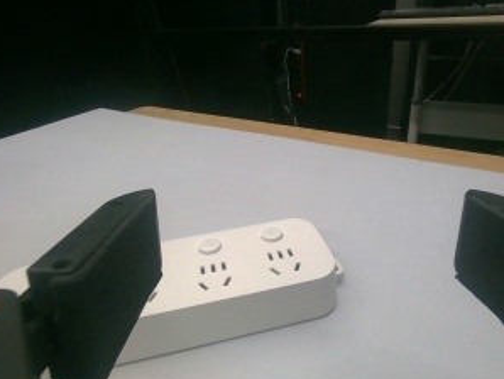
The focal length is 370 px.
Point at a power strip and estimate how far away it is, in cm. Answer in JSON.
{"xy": [251, 276], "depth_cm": 21.7}
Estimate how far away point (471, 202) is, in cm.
9.1
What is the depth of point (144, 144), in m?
0.526
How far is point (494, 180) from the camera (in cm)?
37.5
